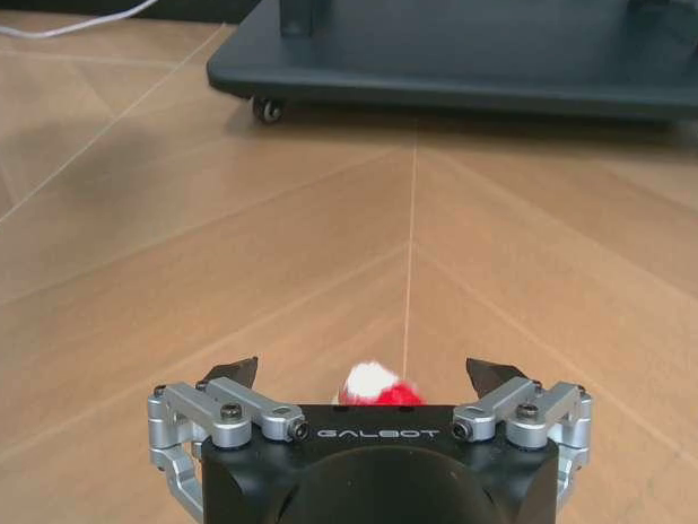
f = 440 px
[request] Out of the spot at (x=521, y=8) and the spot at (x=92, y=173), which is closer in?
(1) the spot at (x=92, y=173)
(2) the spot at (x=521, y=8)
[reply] 1
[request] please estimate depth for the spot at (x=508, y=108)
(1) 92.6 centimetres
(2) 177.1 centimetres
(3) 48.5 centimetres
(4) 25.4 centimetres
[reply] 3
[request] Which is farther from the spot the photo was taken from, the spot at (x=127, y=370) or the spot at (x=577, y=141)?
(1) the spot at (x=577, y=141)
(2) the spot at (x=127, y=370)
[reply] 1
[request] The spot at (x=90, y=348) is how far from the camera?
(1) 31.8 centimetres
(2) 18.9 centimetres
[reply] 1
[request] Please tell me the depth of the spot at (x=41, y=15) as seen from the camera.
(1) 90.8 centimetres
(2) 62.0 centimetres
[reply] 1
